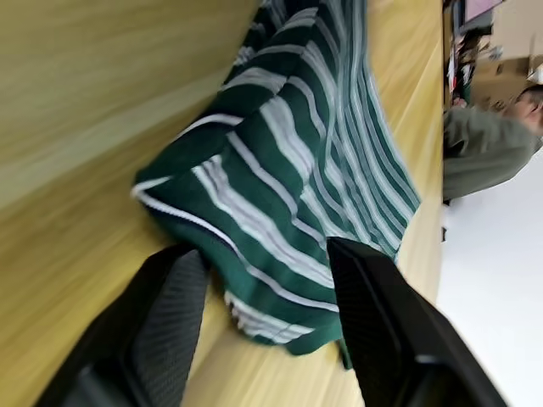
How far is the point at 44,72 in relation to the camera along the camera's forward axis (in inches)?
2.83

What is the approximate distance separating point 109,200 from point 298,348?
130 millimetres

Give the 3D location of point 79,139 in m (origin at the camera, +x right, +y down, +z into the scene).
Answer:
(-0.059, -0.024, 0.078)

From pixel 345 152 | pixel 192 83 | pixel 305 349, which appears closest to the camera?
pixel 192 83

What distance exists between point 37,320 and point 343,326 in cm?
9.0

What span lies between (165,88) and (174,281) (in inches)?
2.81

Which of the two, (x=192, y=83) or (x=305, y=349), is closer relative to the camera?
(x=192, y=83)

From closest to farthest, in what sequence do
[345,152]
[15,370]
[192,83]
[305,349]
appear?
1. [15,370]
2. [192,83]
3. [305,349]
4. [345,152]

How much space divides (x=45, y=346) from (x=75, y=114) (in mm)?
68

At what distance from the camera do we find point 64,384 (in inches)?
1.81

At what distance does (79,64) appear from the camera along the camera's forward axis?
0.257ft

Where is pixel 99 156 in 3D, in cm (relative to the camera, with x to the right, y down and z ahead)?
(-5.5, -2.0, 8.2)

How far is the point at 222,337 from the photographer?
117 millimetres

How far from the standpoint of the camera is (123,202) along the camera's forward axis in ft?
0.278

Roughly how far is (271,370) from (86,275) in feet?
0.359

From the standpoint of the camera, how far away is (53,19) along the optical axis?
73 mm

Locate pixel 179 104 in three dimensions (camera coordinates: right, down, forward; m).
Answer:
(-0.036, -0.044, 0.100)

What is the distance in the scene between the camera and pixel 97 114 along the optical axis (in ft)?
0.267

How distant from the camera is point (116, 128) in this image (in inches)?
3.33

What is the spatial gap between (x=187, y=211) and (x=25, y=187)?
43mm

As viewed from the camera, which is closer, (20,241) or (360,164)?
(20,241)

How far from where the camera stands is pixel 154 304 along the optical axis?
2.40 inches
